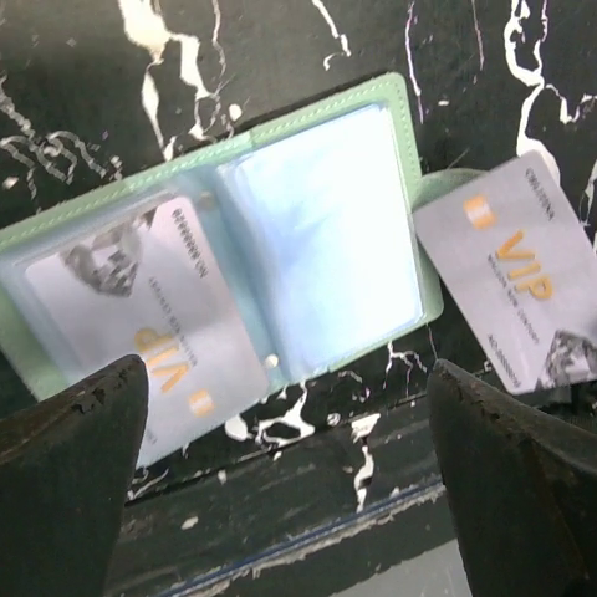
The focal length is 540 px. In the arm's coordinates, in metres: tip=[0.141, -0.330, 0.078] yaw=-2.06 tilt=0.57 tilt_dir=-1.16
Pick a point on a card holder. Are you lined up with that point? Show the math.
Card holder: pixel (323, 236)
Spot straight below the gripper: (235, 299)
Error right in the picture ≈ 0.034 m
Error up in the picture ≈ 0.019 m
Picture right, in the arm's axes = (cos(yaw), sin(yaw)) = (cos(-2.06), sin(-2.06)) = (-0.470, -0.883)
Picture up, in the arm's axes = (-sin(yaw), cos(yaw)) = (0.883, -0.470)
Move = error right × picture right + error up × picture up = 0.034 × (-0.470, -0.883) + 0.019 × (0.883, -0.470) = (0.001, -0.039) m
Target = tip + move = (0.141, -0.330) + (0.001, -0.039) = (0.142, -0.369) m
Length of the move = √(0.001² + (-0.039)²) = 0.039 m
Lined up (within 0.02 m)? 0.039 ≥ 0.02, so no
